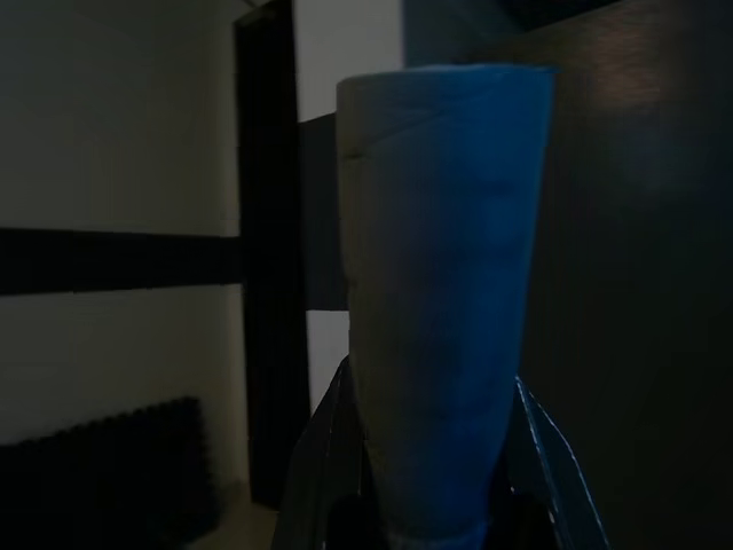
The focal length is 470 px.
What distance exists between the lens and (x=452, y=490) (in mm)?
65

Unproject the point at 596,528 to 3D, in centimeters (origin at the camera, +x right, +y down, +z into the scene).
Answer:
(3.2, 3.6, 6.4)

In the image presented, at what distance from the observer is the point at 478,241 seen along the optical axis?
57 mm

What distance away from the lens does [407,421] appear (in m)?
0.062

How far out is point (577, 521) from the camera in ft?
0.209

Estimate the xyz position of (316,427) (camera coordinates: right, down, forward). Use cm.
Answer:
(-0.9, 2.5, 7.6)

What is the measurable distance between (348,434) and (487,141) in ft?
0.155

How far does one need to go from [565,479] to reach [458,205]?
0.044 metres

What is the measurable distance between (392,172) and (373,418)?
0.113ft

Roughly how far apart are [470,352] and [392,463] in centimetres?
2.0

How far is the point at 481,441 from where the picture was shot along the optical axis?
0.208 feet

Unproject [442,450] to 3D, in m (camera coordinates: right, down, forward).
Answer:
(0.010, 0.024, 0.062)

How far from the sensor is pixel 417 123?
5.6 cm

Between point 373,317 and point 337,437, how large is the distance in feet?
0.077

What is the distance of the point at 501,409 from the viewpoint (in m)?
0.064

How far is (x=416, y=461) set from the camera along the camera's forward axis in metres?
0.063

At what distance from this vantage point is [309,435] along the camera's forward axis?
2.95 inches
